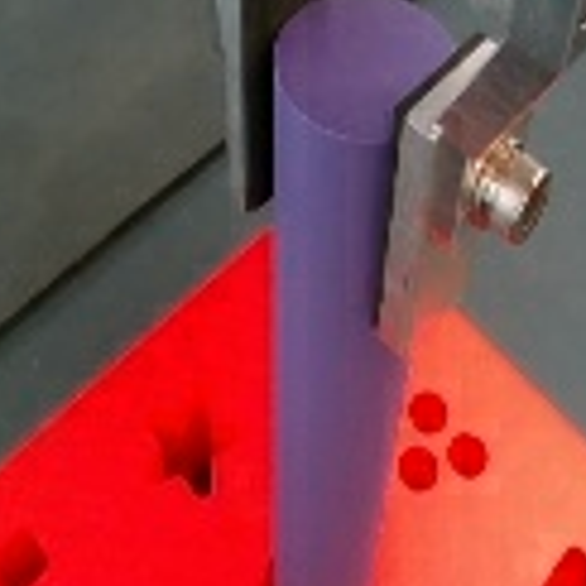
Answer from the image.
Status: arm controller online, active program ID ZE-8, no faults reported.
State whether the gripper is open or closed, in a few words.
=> Closed around an object
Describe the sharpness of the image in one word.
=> Blurry
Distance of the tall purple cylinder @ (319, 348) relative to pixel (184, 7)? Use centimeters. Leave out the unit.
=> 29.3
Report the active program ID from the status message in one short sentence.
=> The active program ID is ZE-8.
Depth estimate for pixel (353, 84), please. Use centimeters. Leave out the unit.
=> 13.1
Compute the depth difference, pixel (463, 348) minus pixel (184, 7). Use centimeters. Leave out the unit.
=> -10.5
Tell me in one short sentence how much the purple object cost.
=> I can't tell its price from the photo.
